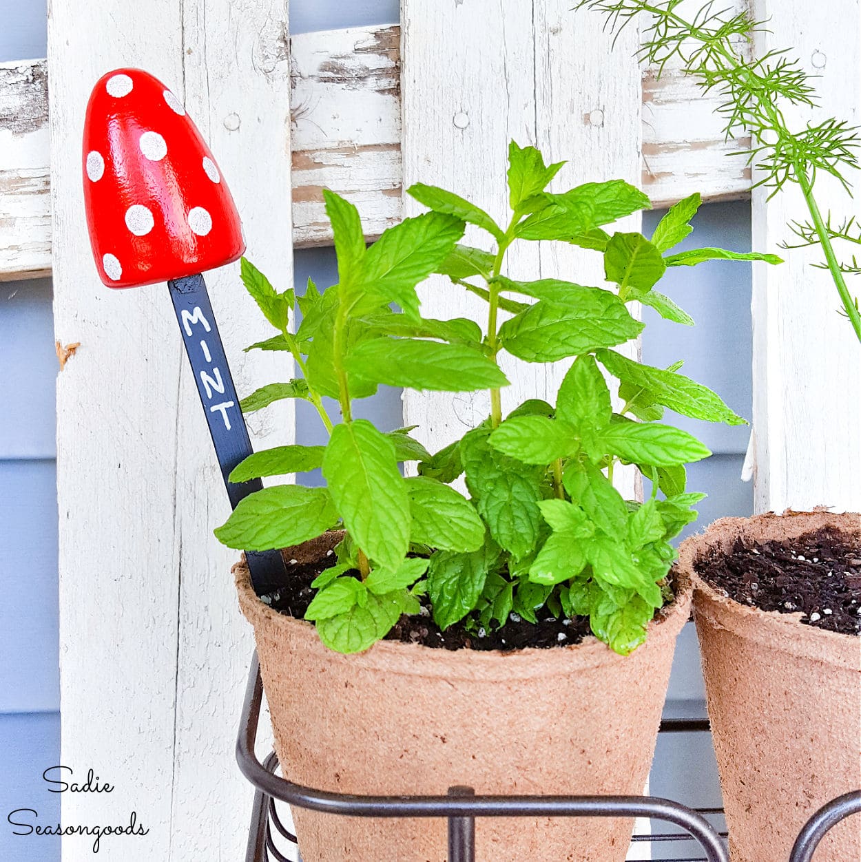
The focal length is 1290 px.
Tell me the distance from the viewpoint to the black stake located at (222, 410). 35.5 centimetres
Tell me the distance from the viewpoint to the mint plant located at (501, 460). 33.3 centimetres
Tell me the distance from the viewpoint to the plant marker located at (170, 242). 34.3 centimetres
